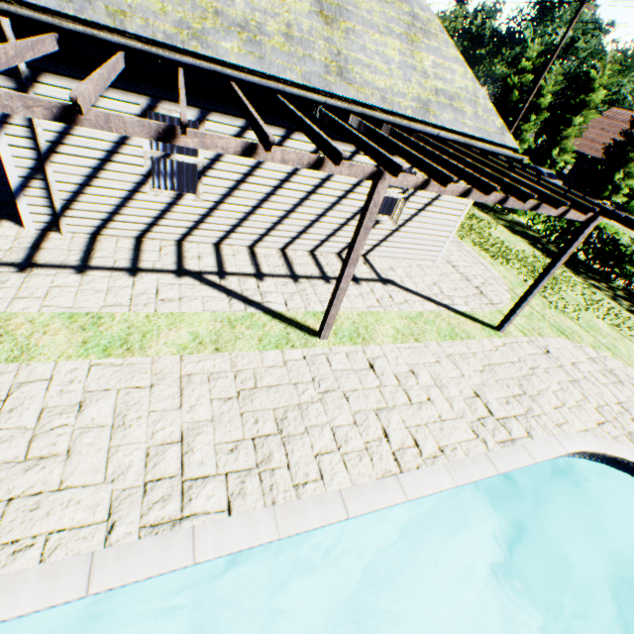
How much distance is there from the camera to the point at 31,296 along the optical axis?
4.89m

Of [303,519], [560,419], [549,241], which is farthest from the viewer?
[549,241]

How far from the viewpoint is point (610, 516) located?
638 centimetres

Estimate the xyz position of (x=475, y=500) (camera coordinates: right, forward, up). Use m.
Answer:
(3.14, 6.25, -3.63)

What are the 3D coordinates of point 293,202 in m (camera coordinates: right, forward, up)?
(-0.54, 7.32, 2.64)

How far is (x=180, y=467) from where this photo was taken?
143 inches

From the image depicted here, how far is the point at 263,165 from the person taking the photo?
21.6 ft

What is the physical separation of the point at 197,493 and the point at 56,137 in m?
6.07

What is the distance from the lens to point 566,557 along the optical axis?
7.09m

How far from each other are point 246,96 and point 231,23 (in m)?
1.02

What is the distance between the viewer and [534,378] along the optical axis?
6.70 meters

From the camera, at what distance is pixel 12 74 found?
467cm

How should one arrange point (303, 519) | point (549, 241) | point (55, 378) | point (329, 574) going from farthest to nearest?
point (549, 241) > point (329, 574) > point (55, 378) > point (303, 519)

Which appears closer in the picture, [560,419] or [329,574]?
[329,574]

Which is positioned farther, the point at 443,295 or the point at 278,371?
the point at 443,295

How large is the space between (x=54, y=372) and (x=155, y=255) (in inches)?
124

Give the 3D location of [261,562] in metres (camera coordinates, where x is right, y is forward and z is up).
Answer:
(-0.73, 4.12, -3.19)

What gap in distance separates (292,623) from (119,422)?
4091mm

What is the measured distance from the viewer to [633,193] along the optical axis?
90.6 feet

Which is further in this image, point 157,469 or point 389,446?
point 389,446

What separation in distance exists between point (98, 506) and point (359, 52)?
8.33 m

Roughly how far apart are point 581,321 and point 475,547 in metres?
7.19

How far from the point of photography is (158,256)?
6.51 m
